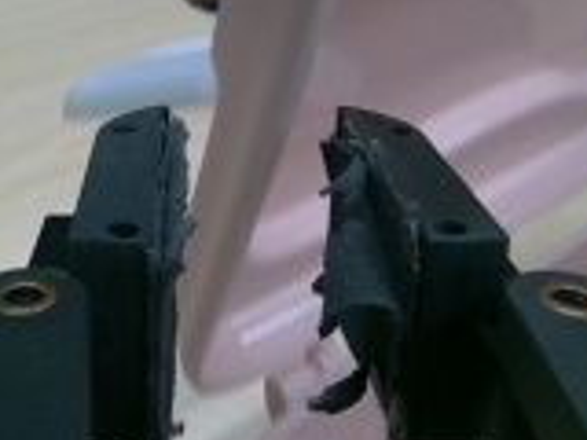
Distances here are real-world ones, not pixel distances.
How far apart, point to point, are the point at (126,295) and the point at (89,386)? roughly 1.4 centimetres
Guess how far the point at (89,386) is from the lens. roughly 6.4 centimetres
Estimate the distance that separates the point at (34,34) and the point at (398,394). roughly 43.7 centimetres
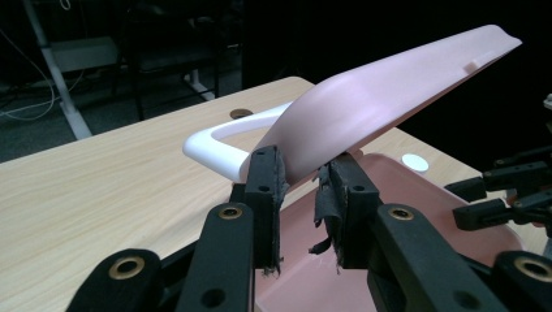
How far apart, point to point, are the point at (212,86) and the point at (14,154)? roughly 113.9 centimetres
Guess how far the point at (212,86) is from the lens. roughly 199.1 centimetres
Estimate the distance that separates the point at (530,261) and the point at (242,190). roughly 7.3 centimetres
